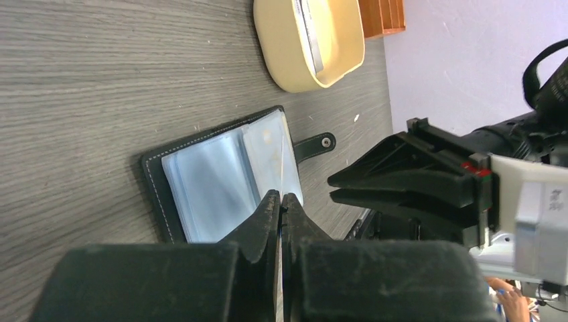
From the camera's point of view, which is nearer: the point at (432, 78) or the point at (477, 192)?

The point at (477, 192).

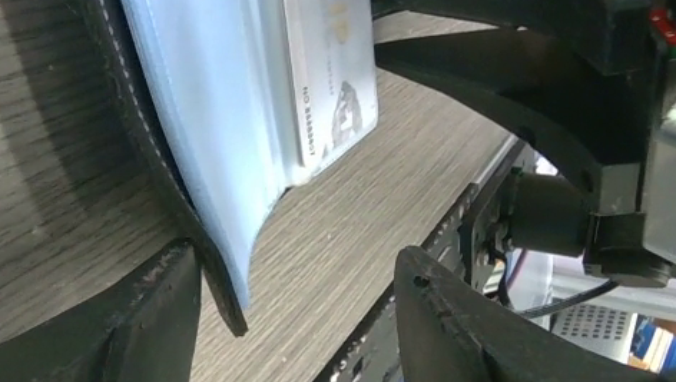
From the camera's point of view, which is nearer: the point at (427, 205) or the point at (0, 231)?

The point at (0, 231).

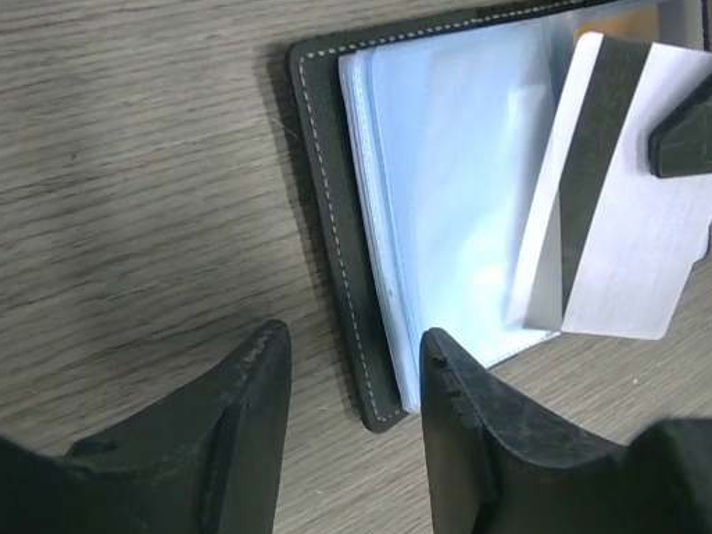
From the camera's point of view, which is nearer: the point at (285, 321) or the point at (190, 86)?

The point at (190, 86).

